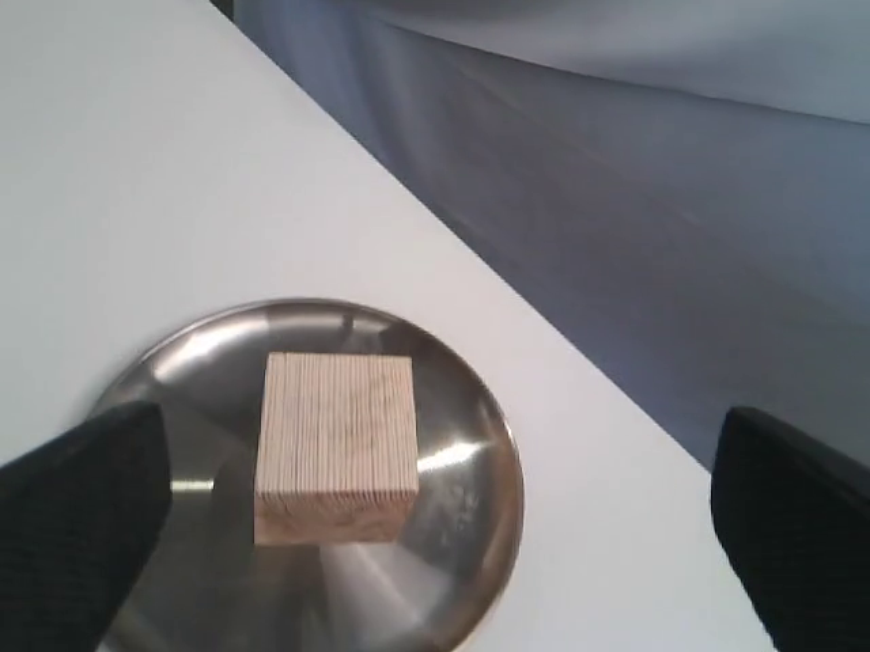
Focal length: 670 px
For the tool to point directly at the plate near x=212, y=591, does it move up or down in the camera picture?
[A] down
[B] up
A
Guess how far the cube near x=336, y=481 is from the lens.
[A] 32.9 cm
[B] 148.7 cm
[C] 15.5 cm
[D] 70.0 cm
A
Measure the sideways offset of the cube near x=336, y=481 from the jaws.
[A] right by 4.8 cm
[B] left by 4.8 cm
B
